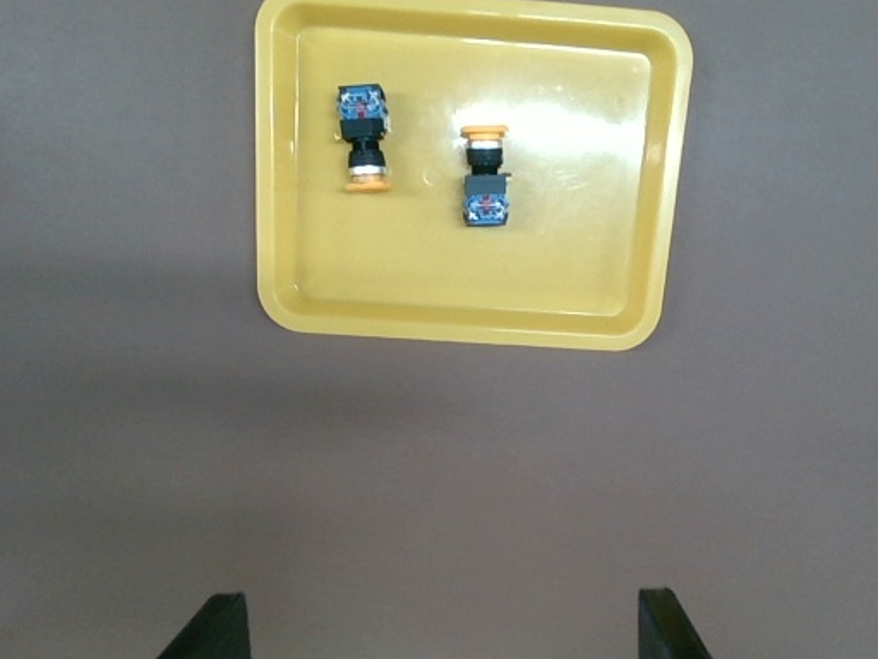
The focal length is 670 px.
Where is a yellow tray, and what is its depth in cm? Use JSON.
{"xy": [589, 83], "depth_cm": 53.1}
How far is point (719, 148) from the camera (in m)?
0.54
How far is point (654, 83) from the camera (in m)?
0.53
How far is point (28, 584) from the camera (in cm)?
62.5
